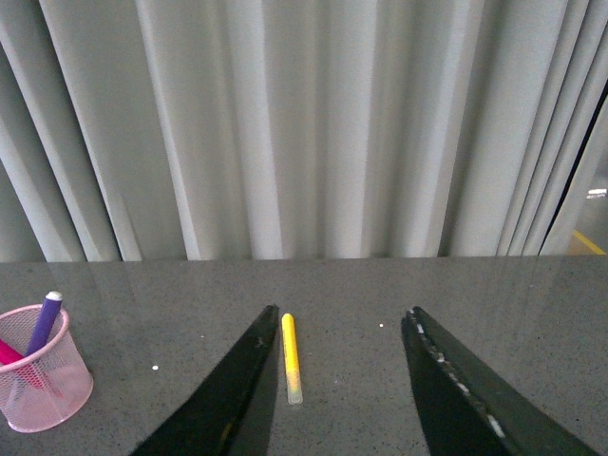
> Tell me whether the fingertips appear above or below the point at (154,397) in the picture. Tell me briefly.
The fingertips appear above the point at (154,397) in the picture.
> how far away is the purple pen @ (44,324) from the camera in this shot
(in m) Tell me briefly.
About 0.389m.
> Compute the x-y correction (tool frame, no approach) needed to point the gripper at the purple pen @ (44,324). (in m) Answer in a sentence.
The move is 0.279m to the left and 0.208m down.
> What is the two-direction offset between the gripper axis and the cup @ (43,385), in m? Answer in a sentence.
The sideways and vertical offset from the gripper's axis to the cup @ (43,385) is 0.263m to the left and 0.242m down.
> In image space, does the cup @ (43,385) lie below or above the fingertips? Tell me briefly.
In the frame, the cup @ (43,385) is below the fingertips.
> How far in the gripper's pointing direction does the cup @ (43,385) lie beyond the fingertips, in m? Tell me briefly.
About 0.165m along the axis.
